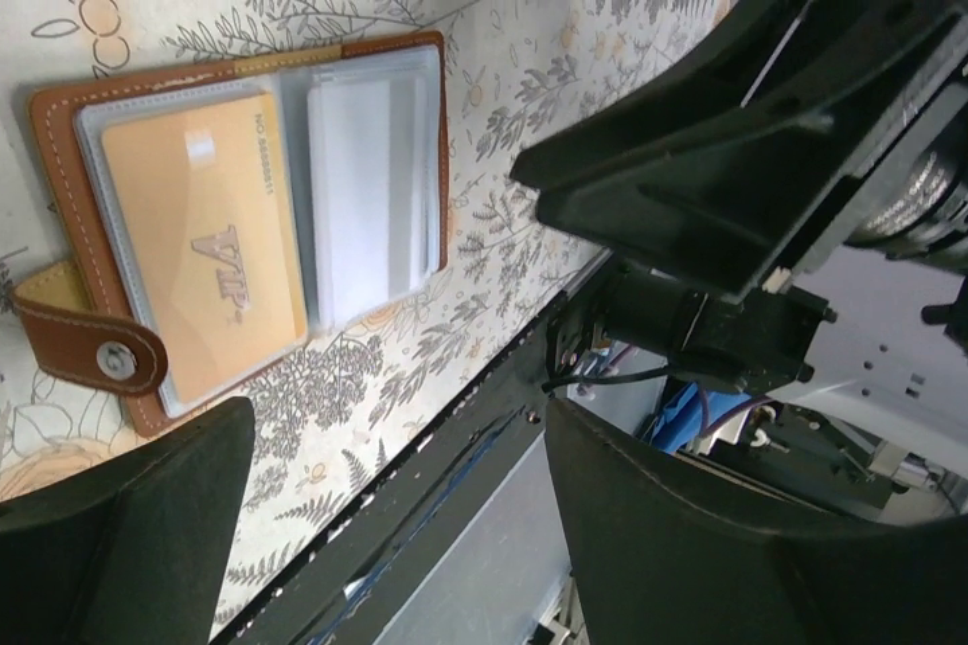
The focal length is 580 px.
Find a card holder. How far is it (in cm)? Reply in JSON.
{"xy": [88, 316], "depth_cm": 13.0}
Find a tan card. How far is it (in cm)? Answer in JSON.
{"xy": [195, 160], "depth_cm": 15.9}
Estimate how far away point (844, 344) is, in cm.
39.0
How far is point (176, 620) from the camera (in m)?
0.099
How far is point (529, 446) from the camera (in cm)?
47.6
